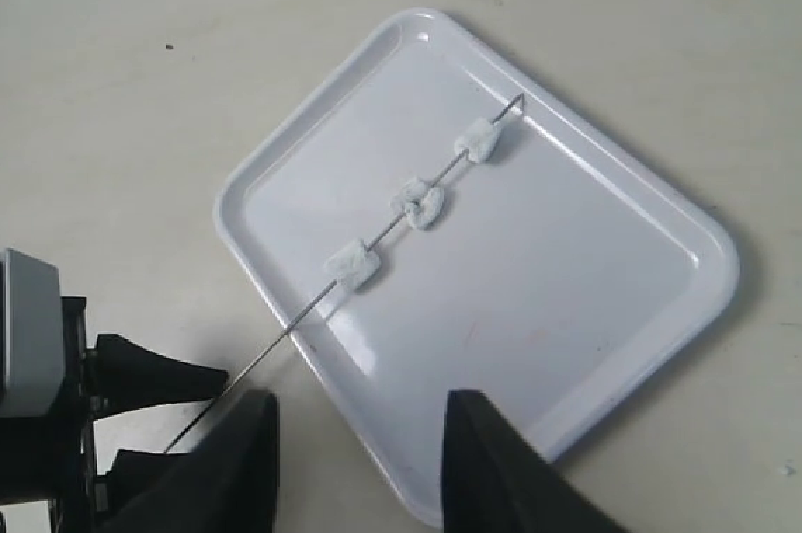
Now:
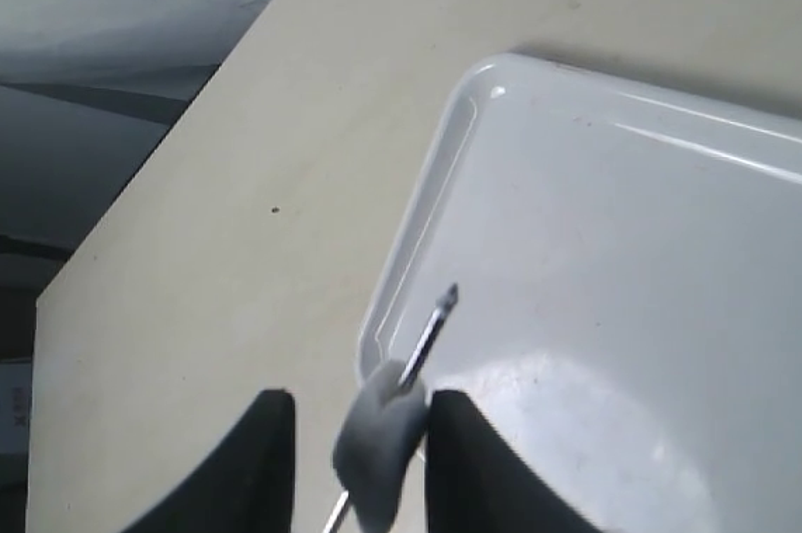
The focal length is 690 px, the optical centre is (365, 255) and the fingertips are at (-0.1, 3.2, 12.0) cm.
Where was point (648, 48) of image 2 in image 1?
[536, 54]
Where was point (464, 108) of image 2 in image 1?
[390, 38]
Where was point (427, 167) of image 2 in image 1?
[343, 70]
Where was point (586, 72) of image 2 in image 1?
[491, 51]
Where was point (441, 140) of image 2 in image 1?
[360, 56]
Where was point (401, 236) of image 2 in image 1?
[298, 116]
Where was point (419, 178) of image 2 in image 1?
[332, 77]
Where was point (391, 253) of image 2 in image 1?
[284, 126]
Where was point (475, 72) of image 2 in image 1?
[411, 14]
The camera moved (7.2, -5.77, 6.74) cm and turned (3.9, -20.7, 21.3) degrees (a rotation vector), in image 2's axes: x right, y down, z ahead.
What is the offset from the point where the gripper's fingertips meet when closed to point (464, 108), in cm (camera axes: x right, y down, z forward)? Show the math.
In image 1: (390, 38)
Lens distortion: small
With the camera's turn undone = (390, 38) rotated by (-3.9, 20.7, -21.3) degrees = (566, 35)
Disparity in x = 566 − 464 = 102 px
Pixels from centre = 566 − 365 = 201 px
Depth = (focal length × move right − pixels from centre × move ahead) ÷ disparity = (690 × 7.2 − 201 × 6.74) ÷ 102 = (4968 − 1354.74) ÷ 102 = 3613.26 ÷ 102 = 35.4 cm
Right of the camera = (x − centre x) × depth ÷ focal length = (464 − 365) × 35.4 ÷ 690 = 5.1 cm
Down from the camera = (y − centre y) × depth ÷ focal length = (108 − 255) × 35.4 ÷ 690 = -7.5 cm
From the fingertips = (right, down, depth) − fingertips = (5.1, -7.5, 35.4) − (-0.1, 3.2, 12.0) = (5.2, -10.7, 23.4) cm
Between the fingers? no
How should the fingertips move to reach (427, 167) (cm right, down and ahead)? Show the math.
In image 1: (343, 70)
Lens distortion: small
With the camera's turn undone = (343, 70) rotated by (-3.9, 20.7, -21.3) degrees = (532, 87)
Disparity in x = 532 − 427 = 105 px
Pixels from centre = 532 − 365 = 167 px
Depth = (focal length × move right − pixels from centre × move ahead) ÷ disparity = (690 × 7.2 − 167 × 6.74) ÷ 105 = (4968 − 1125.58) ÷ 105 = 3842.42 ÷ 105 = 36.6 cm
Right of the camera = (x − centre x) × depth ÷ focal length = (427 − 365) × 36.6 ÷ 690 = 3.3 cm
Down from the camera = (y − centre y) × depth ÷ focal length = (167 − 255) × 36.6 ÷ 690 = -4.7 cm
From the fingertips = (right, down, depth) − fingertips = (3.3, -4.7, 36.6) − (-0.1, 3.2, 12.0) = (3.4, -7.9, 24.6) cm
Between the fingers? no
